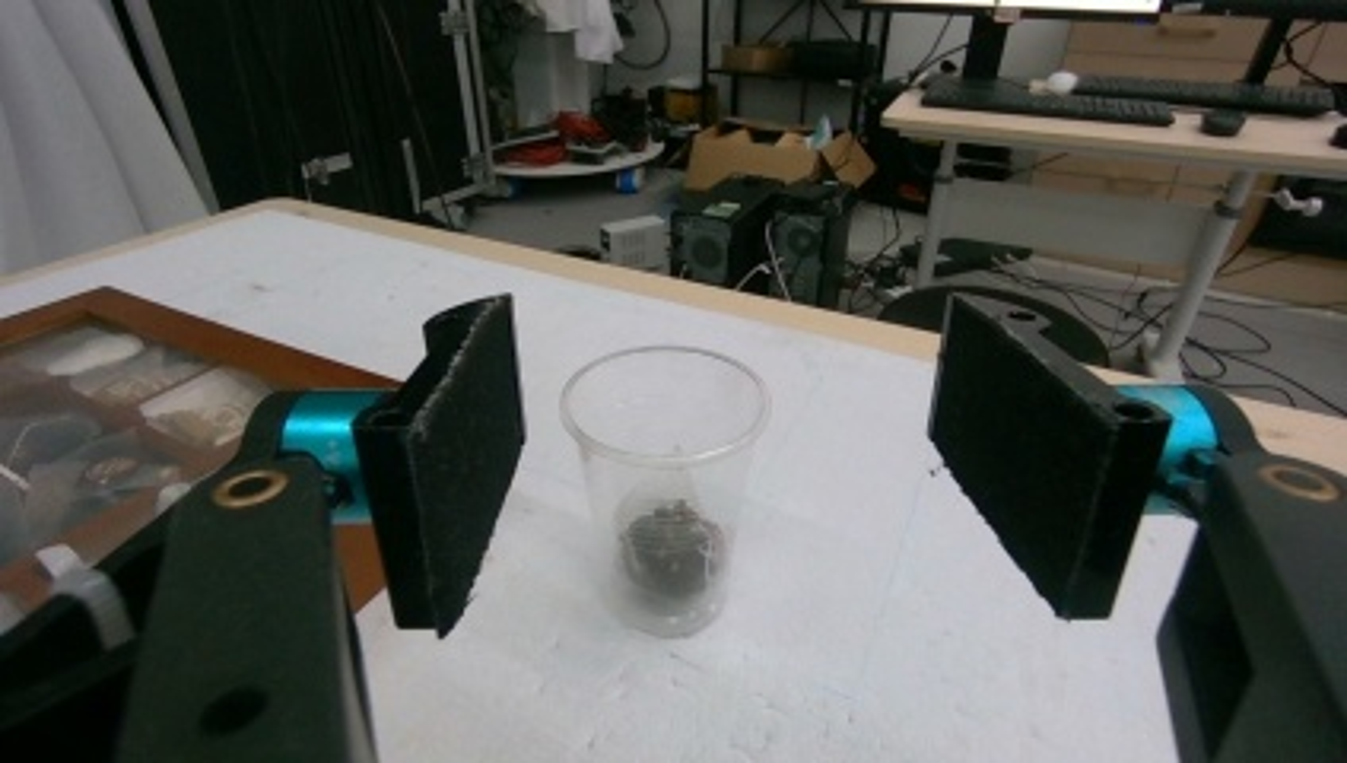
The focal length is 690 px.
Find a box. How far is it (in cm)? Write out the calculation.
Pixel: (735, 147)
Edges: (690, 156), (864, 152)
Size in pixels = √((864 − 690)² + (156 − 152)²) = 174 px
True size ≈ 69.9 cm
Depth = focal length × true size / size in pixels = 690 × 69.9 / 174 = 277.2 cm
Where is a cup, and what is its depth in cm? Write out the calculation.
Pixel: (665, 405)
Edges: (616, 611), (678, 348)
Size in pixels = √((678 − 616)² + (611 − 348)²) = 270 px
True size ≈ 10.2 cm
Depth = focal length × true size / size in pixels = 690 × 10.2 / 270 = 26.1 cm
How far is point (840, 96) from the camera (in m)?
3.065
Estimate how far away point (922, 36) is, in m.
2.998
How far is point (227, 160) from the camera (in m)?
1.749
